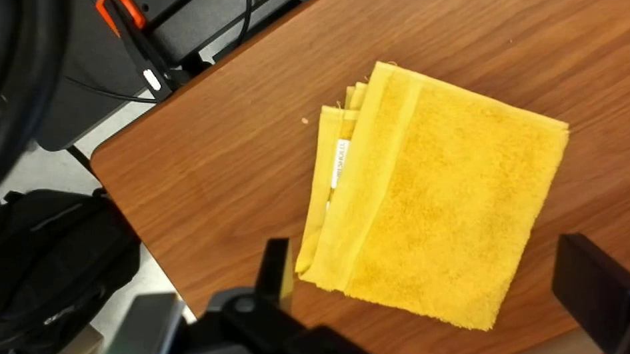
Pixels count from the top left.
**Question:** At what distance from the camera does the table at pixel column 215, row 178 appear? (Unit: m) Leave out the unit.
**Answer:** 0.438

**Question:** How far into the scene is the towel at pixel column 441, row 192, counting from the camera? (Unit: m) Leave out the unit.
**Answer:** 0.390

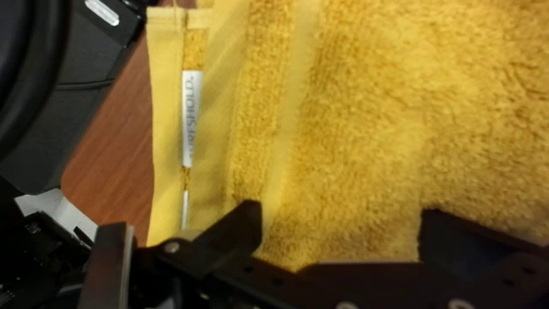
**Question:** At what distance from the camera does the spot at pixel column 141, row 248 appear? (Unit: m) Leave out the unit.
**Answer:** 0.104

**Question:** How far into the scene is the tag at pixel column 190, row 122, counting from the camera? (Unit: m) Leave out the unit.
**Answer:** 0.149

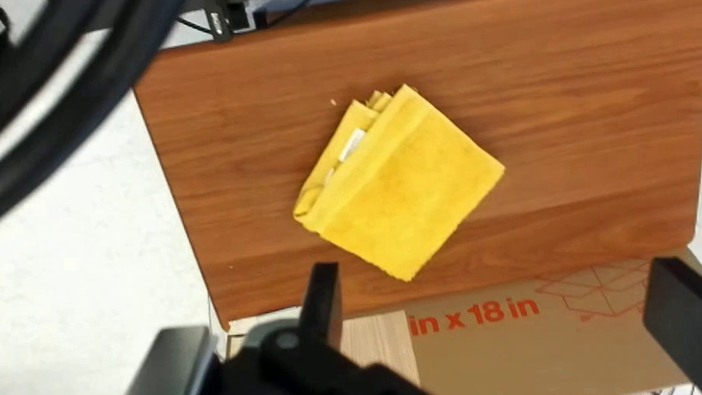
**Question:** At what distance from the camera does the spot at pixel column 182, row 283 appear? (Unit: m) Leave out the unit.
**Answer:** 1.598

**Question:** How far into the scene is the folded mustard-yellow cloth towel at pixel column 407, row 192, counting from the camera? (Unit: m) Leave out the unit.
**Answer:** 0.625

